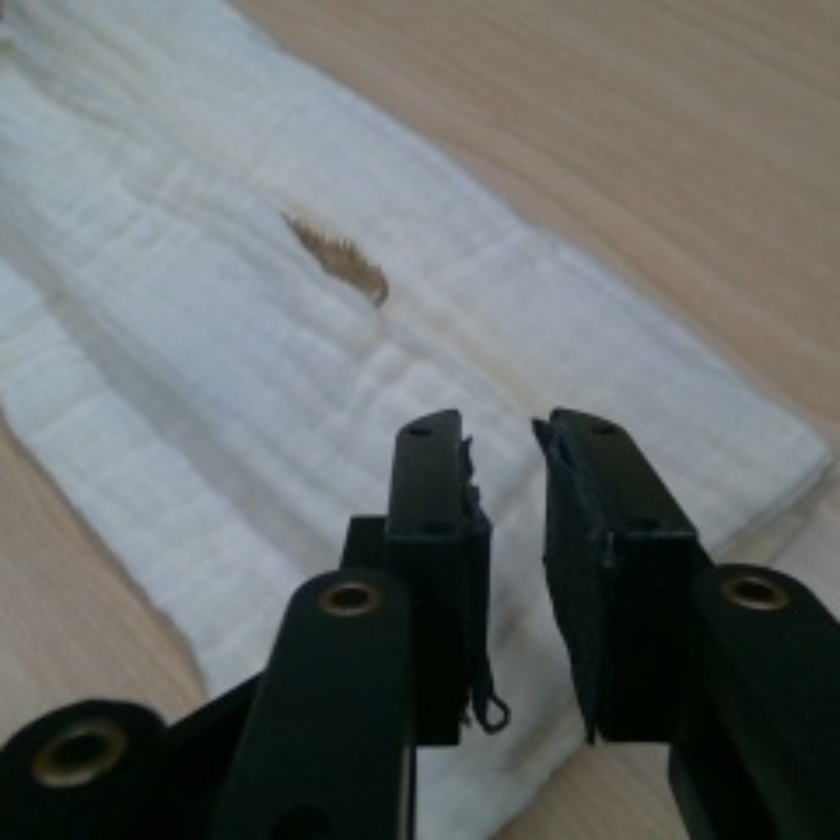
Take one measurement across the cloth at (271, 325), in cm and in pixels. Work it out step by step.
Real size ~ 12.9 cm
Endpoints: (110, 541), (412, 138)
Apparent size = sqrt((412 - 110)**2 + (541 - 138)**2) = 504 px
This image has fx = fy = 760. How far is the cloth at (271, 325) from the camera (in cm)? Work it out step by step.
Distance from the camera = focal length * real size / apparent size = 760 * 12.9 / 504 = 19.5 cm
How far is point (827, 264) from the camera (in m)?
0.190
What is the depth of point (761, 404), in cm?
16.3
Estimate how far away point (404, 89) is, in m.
0.230
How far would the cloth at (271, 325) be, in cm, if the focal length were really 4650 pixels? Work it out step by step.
Distance from the camera = focal length * real size / apparent size = 4650 * 12.9 / 504 = 119.0 cm
